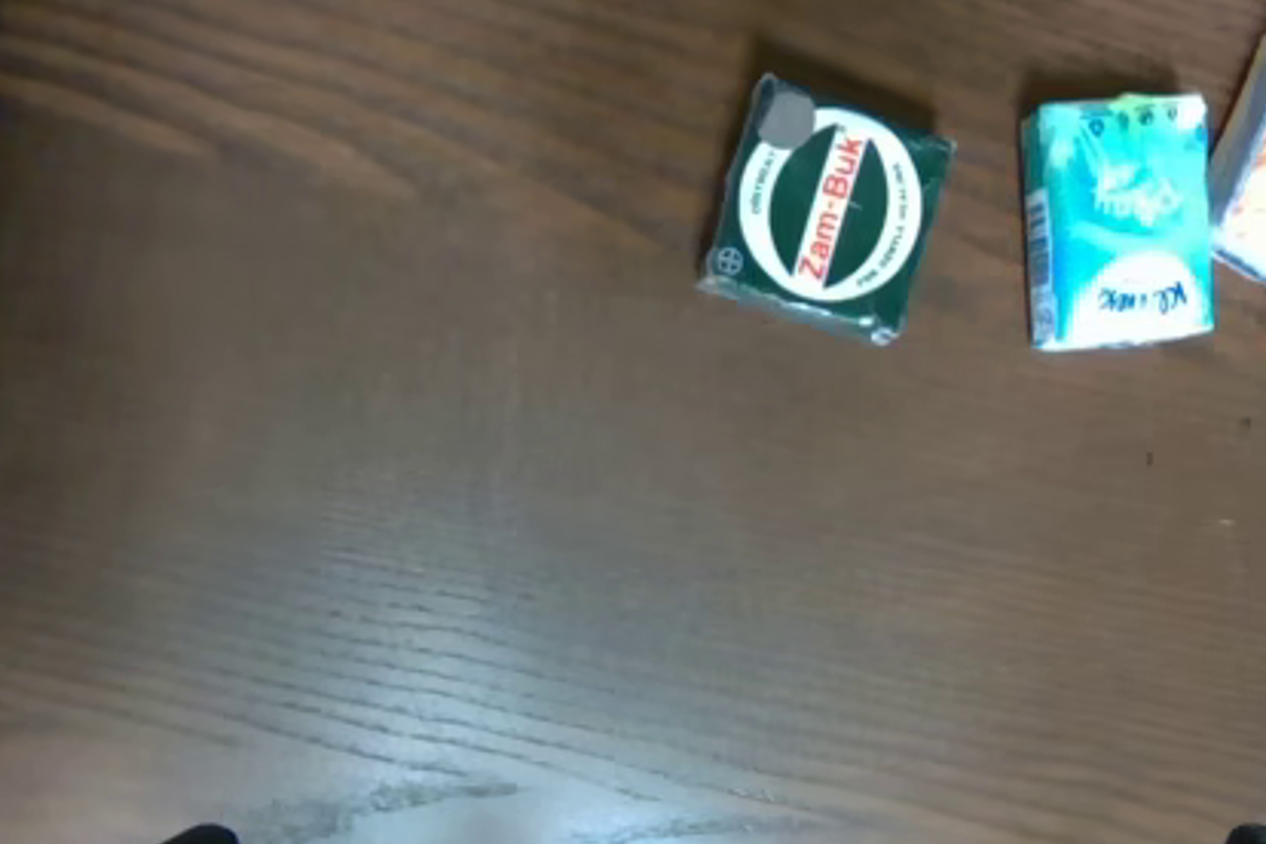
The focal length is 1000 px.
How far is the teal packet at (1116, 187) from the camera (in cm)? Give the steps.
Real span: about 7.2 cm
Edge pixels: (1113, 102), (1124, 344)
Span in pixels = sqrt((1124 - 1113)^2 + (344 - 102)^2) = 242 px
Depth = focal length * real span / span in pixels = 1000 * 7.2 / 242 = 29.8 cm
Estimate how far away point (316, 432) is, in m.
0.310
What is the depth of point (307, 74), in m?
0.296
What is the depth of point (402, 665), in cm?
32.3
